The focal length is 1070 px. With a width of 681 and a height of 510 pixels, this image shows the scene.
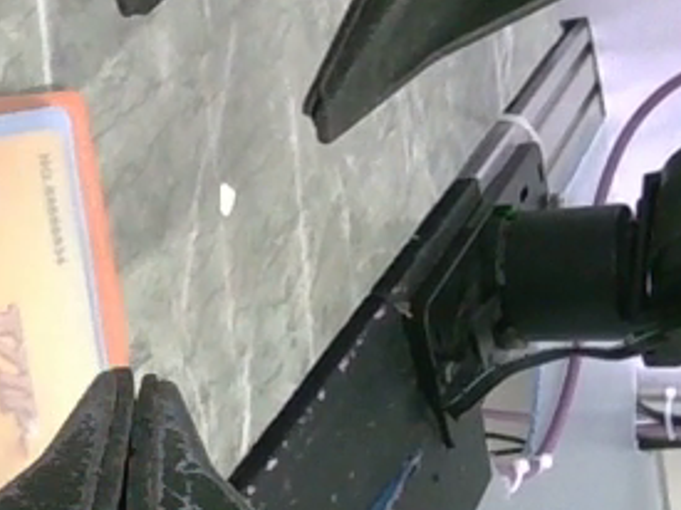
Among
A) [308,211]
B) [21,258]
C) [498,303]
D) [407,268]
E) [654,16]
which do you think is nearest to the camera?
[21,258]

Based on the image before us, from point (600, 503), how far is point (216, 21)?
50.2 centimetres

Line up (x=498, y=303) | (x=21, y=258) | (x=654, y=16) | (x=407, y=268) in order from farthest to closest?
(x=654, y=16)
(x=498, y=303)
(x=407, y=268)
(x=21, y=258)

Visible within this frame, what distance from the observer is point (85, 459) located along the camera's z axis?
105 mm

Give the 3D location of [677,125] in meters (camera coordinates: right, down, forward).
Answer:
(0.226, -0.088, 0.768)

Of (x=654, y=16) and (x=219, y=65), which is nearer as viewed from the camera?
(x=219, y=65)

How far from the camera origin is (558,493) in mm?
634

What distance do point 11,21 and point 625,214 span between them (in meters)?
0.326

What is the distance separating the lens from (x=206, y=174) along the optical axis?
31.5cm

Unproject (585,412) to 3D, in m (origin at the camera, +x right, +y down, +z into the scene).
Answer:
(0.150, 0.099, 0.696)

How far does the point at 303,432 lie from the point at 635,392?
52.6 cm

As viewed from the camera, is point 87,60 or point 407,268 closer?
point 87,60

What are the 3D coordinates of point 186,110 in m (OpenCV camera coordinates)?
(-0.045, -0.042, 0.308)

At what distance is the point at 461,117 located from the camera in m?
0.521

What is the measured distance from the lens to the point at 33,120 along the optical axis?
9.19 inches

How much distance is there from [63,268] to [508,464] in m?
0.362

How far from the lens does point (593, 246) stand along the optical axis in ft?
1.597

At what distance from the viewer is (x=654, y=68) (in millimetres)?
754

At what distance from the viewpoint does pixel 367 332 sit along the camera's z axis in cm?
40.9

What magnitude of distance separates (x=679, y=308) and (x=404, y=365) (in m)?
0.116

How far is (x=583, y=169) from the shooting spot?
708 mm

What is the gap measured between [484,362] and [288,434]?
0.509ft

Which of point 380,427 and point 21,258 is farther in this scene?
point 380,427
